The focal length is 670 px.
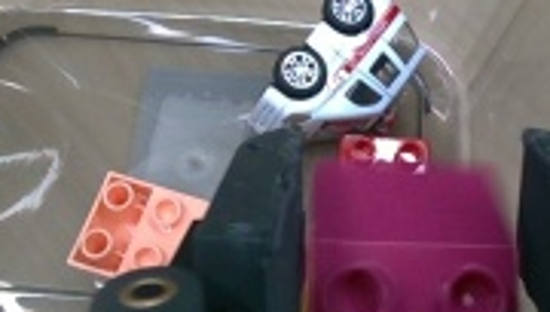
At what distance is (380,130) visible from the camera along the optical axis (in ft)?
0.767

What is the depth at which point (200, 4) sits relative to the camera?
275mm

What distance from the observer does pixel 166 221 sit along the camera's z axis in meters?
0.214

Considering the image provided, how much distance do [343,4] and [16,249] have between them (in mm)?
139

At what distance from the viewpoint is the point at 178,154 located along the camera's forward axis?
0.817ft

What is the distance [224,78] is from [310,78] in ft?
0.197

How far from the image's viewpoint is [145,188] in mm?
223

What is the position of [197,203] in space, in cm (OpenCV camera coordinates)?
(-2.4, 1.5, 21.9)

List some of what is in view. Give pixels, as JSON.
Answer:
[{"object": "magenta brick", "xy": [410, 258]}]

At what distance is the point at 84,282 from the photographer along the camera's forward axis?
9.28 inches

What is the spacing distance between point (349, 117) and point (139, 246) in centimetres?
7.7

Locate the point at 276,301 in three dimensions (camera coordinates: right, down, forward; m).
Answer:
(0.000, 0.016, 0.076)

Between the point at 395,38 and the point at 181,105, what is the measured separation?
86mm

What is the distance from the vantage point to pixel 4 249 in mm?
241

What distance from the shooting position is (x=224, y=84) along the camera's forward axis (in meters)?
0.259
